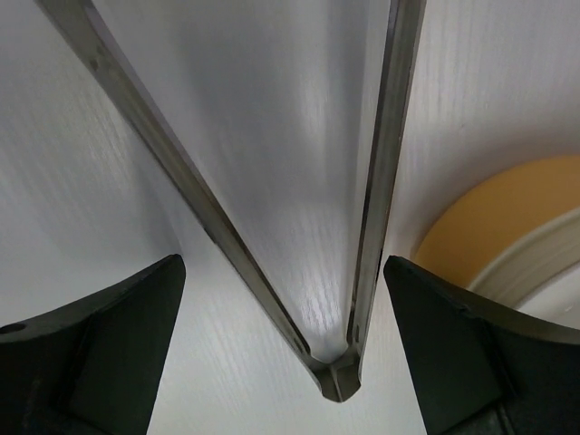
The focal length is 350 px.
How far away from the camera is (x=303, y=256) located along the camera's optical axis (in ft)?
0.526

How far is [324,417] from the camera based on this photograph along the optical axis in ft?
0.776

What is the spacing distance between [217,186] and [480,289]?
10.3 centimetres

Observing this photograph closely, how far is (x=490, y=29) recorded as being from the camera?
0.119 m

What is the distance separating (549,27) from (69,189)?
18.1cm

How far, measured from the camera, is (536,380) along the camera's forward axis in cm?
6.2

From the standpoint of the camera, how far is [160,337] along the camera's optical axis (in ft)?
0.412

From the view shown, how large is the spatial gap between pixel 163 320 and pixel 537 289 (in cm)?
12.6

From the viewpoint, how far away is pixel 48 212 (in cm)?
13.4

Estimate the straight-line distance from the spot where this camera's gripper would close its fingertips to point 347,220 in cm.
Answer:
3.3

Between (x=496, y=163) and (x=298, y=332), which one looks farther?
(x=298, y=332)

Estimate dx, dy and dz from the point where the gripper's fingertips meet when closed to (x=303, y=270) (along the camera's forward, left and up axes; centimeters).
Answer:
(1.6, -0.7, -0.4)

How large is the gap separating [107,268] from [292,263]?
8.0cm

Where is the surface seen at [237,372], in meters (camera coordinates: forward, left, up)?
(0.199, 0.030, -0.086)

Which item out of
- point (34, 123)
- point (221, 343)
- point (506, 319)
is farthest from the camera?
point (221, 343)

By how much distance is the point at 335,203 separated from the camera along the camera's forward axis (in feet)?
0.483

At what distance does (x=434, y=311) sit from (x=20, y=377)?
101mm

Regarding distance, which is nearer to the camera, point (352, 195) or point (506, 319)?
point (506, 319)

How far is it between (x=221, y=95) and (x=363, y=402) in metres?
0.211

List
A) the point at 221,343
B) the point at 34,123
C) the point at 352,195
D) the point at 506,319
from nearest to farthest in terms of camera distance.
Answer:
the point at 506,319 < the point at 34,123 < the point at 352,195 < the point at 221,343

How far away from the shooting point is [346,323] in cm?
18.8

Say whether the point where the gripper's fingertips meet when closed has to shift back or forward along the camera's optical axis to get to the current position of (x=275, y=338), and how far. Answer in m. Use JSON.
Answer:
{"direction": "forward", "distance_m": 0.039}

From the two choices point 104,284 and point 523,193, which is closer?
point 523,193

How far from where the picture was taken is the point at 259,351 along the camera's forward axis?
19.2cm

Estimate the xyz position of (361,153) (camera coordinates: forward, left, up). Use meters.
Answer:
(0.137, -0.027, 0.026)

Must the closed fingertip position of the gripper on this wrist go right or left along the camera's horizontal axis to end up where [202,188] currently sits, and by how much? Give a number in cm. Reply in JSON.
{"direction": "left", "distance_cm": 3.2}

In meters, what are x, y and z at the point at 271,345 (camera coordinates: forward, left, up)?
(0.191, 0.011, -0.068)
